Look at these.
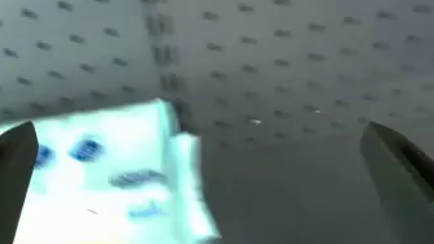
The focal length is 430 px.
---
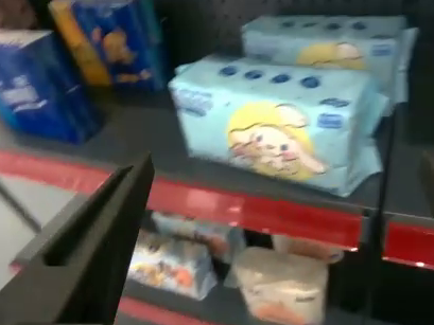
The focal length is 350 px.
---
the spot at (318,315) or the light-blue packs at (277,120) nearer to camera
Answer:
The light-blue packs at (277,120).
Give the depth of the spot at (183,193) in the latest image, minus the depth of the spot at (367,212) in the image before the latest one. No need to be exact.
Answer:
8 centimeters.
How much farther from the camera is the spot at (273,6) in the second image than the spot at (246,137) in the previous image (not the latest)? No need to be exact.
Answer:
15 centimeters.
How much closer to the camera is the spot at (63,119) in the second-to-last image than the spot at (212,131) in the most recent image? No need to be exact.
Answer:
8 centimeters.
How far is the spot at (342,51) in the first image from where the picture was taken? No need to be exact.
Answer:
36 centimeters.
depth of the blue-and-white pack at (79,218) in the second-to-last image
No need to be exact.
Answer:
24 centimeters.
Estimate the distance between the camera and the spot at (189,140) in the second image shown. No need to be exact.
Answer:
42 centimeters.
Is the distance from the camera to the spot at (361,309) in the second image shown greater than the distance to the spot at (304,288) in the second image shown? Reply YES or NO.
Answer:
YES.
